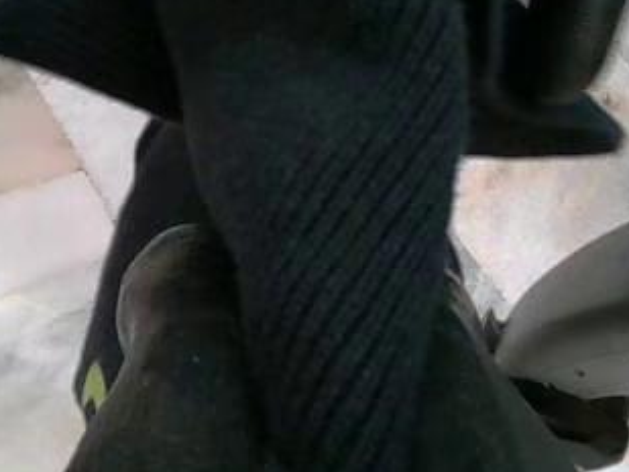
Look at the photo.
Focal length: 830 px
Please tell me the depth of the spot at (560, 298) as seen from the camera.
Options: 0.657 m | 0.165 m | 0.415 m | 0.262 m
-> 0.415 m
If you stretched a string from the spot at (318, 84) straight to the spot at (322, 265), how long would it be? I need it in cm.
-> 1.4 cm.
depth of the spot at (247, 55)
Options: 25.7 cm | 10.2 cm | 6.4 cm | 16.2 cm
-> 6.4 cm
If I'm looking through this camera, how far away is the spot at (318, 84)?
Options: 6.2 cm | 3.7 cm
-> 6.2 cm
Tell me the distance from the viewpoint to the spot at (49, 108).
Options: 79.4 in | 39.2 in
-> 39.2 in
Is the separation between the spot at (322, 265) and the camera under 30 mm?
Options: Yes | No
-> No
